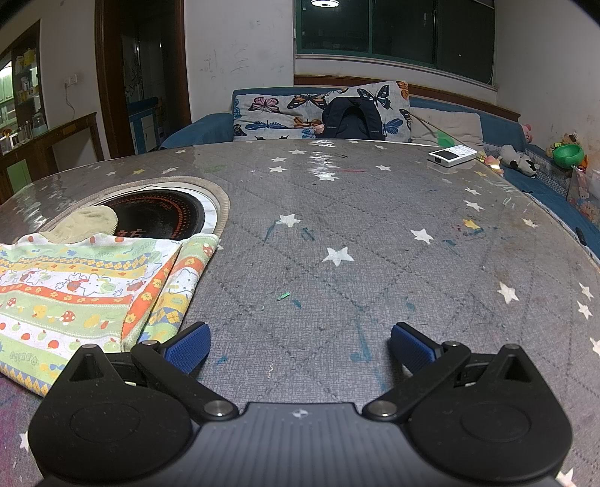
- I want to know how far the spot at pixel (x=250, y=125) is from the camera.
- About 62.7 inches
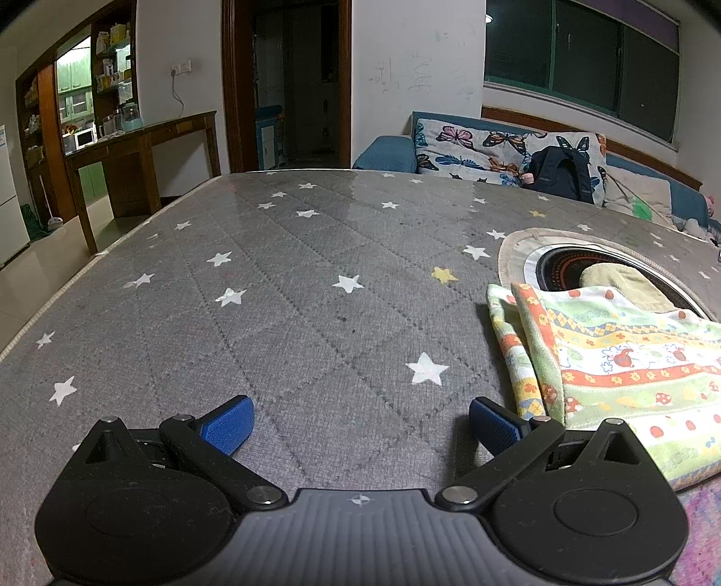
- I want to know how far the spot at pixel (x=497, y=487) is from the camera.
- About 2.4 inches
